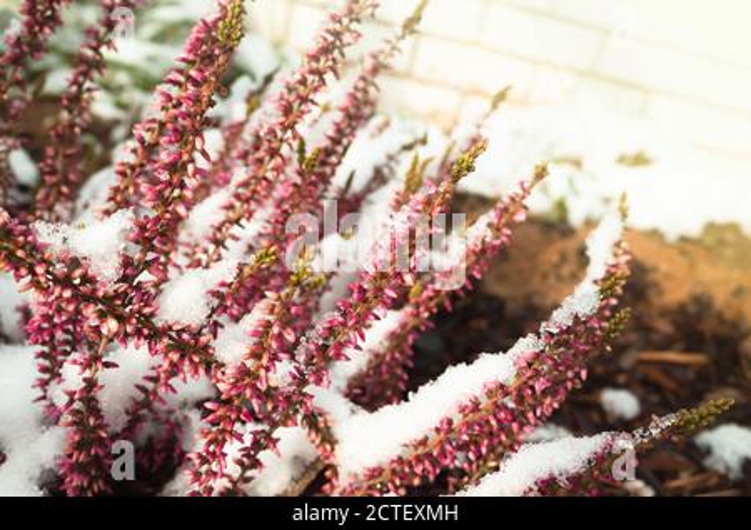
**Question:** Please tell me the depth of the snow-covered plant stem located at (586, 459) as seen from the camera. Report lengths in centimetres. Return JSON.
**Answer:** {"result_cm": 36}

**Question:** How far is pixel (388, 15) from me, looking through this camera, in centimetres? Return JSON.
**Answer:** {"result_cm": 62}

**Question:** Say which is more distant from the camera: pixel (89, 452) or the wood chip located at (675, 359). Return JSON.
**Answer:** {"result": "wood chip located at (675, 359)"}

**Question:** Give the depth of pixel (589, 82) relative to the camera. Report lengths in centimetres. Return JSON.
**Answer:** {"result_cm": 67}

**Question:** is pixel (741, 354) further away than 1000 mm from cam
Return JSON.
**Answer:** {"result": false}

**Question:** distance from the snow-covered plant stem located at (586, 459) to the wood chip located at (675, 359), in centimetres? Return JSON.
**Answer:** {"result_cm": 24}

